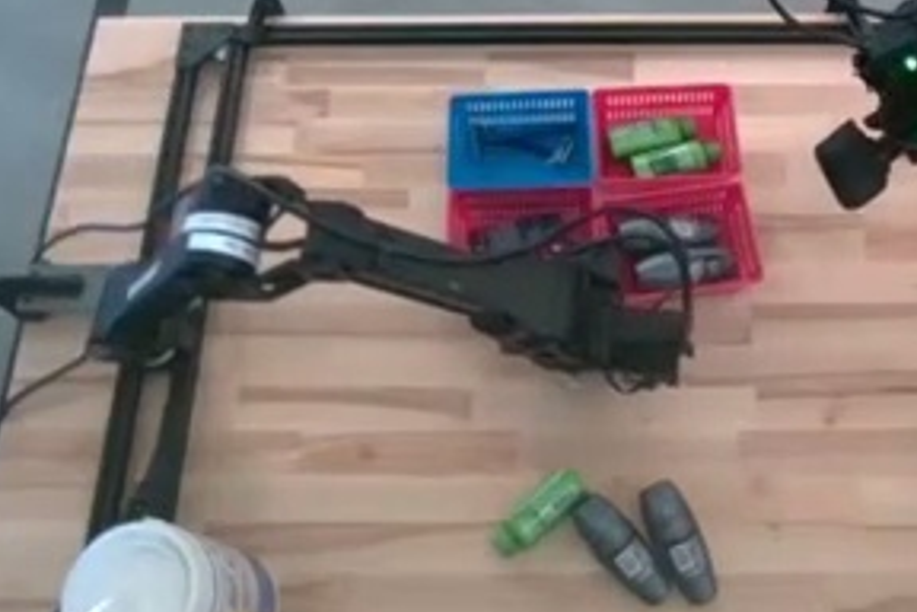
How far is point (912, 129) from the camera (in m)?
0.835
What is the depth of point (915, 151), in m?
0.852
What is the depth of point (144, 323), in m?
0.889
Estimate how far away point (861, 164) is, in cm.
83.3
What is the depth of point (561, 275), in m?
0.793
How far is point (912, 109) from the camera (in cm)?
83.3
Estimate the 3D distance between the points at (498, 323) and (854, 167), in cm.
31.6
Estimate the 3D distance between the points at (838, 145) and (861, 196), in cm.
4.6
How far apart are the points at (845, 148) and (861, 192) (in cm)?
3.9
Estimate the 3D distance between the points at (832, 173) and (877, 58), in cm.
10.0
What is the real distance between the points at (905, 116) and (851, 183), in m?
0.073
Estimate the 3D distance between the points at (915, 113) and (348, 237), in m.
0.461
